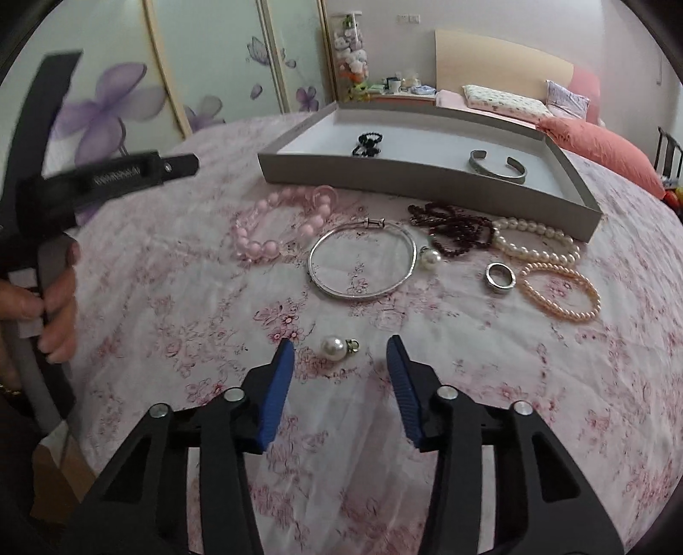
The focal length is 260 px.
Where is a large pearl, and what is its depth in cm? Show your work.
Pixel: (333, 347)
Edge pixels: (321, 345), (347, 352)
Apparent span = √((347 - 321)² + (352 - 345)²) = 27 px
Real span ≈ 1.3 cm
Depth = focal length × real span / apparent span = 260 × 1.3 / 27 = 12.5 cm
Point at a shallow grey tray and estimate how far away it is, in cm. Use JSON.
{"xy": [427, 143], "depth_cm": 28.2}
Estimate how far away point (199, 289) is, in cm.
17.3
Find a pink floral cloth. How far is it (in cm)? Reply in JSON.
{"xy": [176, 319], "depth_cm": 15.9}
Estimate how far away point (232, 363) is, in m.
0.13
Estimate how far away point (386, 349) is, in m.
0.12
